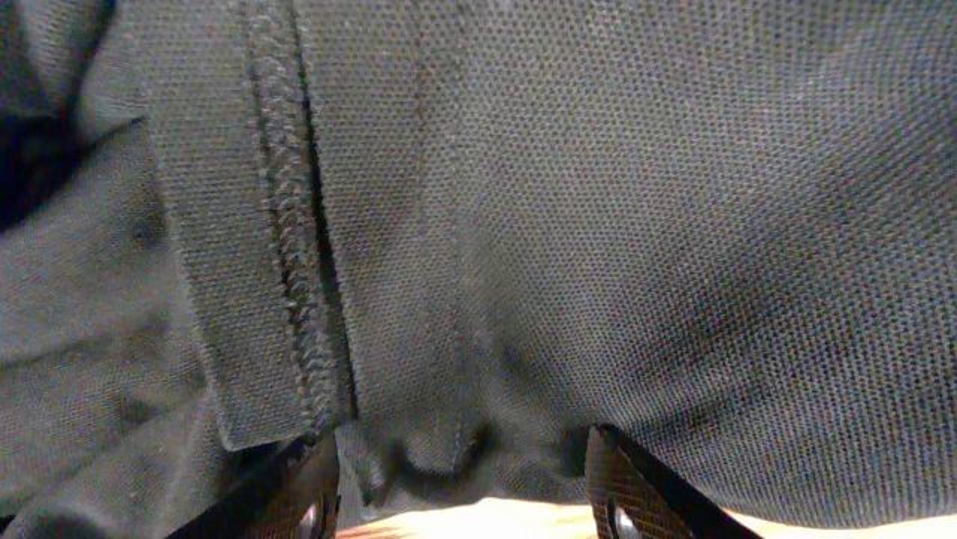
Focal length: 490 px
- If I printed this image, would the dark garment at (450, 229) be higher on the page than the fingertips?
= yes
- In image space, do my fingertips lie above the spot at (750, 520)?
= yes
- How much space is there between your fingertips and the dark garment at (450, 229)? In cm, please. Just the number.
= 4.8
